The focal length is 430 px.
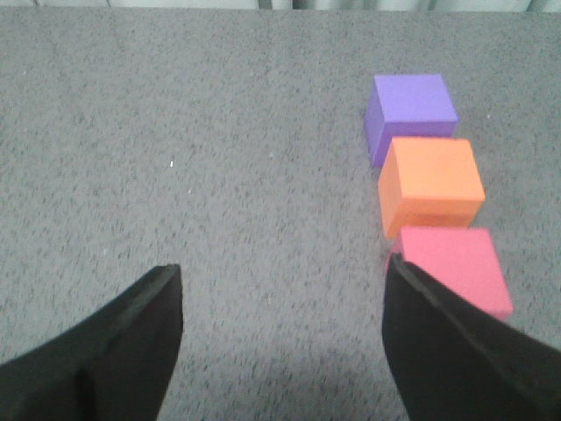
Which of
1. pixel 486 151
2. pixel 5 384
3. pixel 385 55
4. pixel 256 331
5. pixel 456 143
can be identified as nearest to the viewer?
pixel 5 384

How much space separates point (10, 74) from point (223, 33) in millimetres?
245

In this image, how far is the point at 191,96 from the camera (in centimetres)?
46.0

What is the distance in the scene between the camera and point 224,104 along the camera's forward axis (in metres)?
0.451

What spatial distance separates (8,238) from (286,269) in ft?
0.750

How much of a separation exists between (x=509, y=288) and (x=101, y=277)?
31.0cm

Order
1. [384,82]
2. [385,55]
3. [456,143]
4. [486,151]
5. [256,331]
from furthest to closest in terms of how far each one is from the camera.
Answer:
1. [385,55]
2. [486,151]
3. [384,82]
4. [456,143]
5. [256,331]

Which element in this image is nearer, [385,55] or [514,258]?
[514,258]

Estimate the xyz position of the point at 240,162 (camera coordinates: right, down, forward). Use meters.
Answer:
(-0.038, -0.026, 0.402)

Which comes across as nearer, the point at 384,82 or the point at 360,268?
the point at 360,268

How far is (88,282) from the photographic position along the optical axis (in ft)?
1.083

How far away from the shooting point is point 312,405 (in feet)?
0.910

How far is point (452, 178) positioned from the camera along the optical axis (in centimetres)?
31.3

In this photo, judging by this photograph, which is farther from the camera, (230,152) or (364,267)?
(230,152)

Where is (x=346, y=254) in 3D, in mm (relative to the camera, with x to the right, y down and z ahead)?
(52, 51, 343)

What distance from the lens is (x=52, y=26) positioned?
538 mm

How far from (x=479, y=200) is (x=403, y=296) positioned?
22.7 centimetres

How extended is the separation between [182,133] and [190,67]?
0.344 feet

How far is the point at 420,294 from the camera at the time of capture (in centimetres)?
9.5

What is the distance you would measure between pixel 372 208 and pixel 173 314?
0.938ft

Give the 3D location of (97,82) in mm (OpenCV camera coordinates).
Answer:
(-200, -118, 473)

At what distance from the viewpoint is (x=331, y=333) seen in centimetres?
30.5

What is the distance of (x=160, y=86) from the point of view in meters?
0.469
